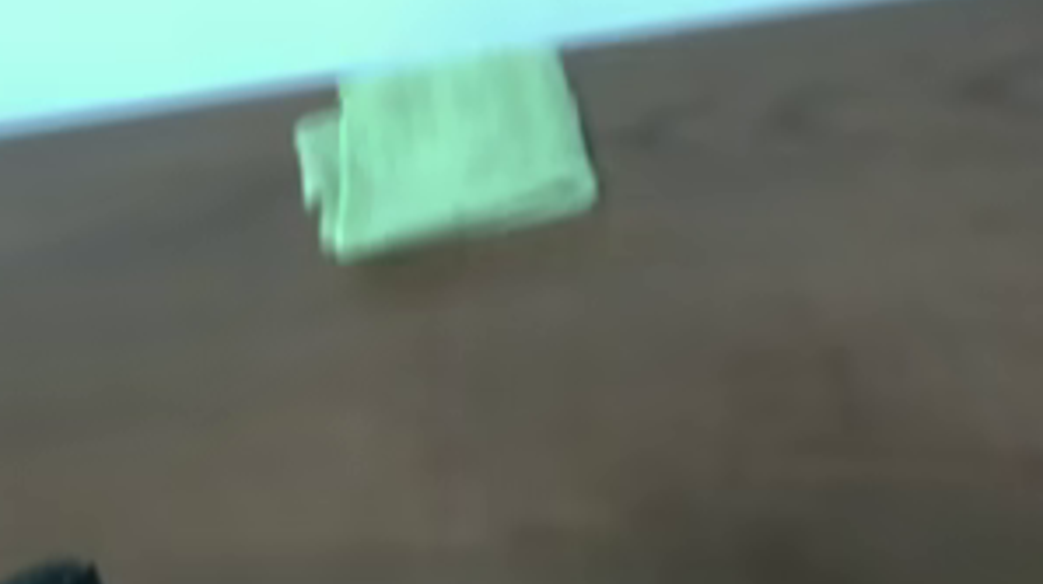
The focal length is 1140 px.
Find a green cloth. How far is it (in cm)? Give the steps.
Location: (446, 155)
Edges: (305, 179), (580, 125)
Span in the image = √((580 − 305)² + (179 − 125)²) = 280 px
True span ≈ 15.5 cm
Depth = focal length × true span ÷ span in the image = 1140 × 15.5 ÷ 280 = 63.1 cm
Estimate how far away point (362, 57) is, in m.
0.771
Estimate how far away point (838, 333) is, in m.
0.541
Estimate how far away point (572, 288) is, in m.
0.588
